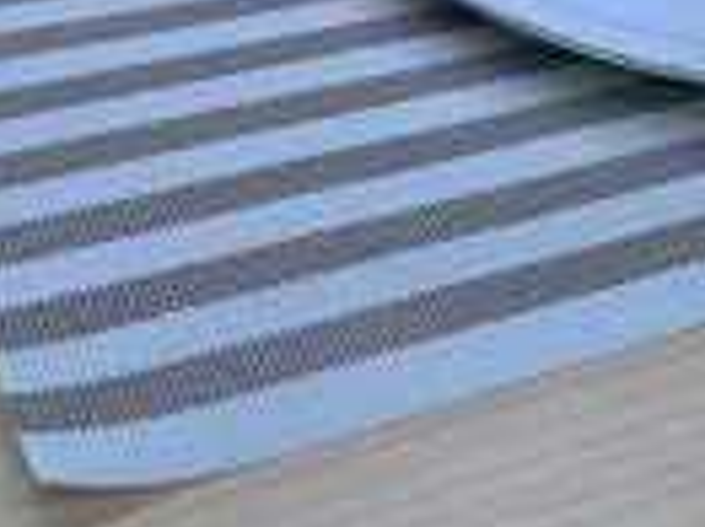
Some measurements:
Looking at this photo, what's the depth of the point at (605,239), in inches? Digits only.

10.0

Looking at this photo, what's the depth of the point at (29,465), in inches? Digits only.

7.6

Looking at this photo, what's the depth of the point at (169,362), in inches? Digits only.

8.6

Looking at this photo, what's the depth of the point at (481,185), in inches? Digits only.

10.3

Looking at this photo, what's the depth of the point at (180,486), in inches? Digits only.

8.0

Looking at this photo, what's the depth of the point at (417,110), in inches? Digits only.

10.9

